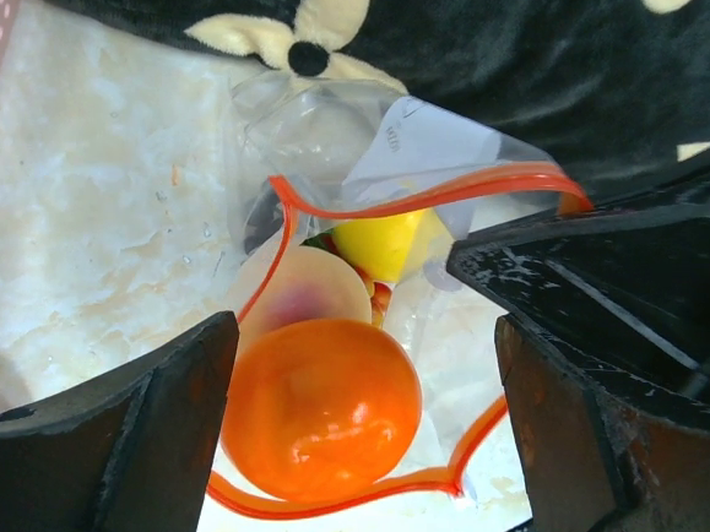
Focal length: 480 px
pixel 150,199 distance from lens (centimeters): 33.2
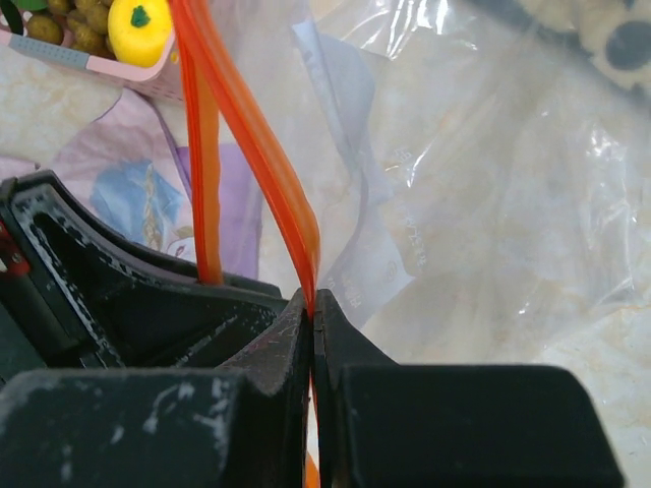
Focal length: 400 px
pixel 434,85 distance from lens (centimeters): 32.3
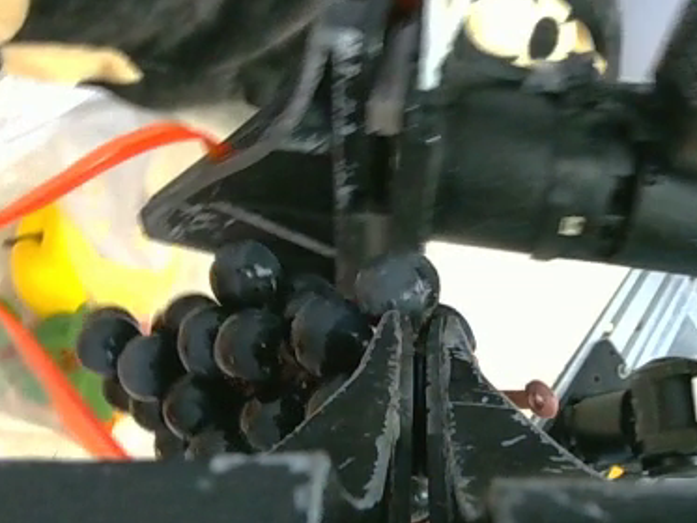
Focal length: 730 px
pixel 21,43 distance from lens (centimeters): 38.7
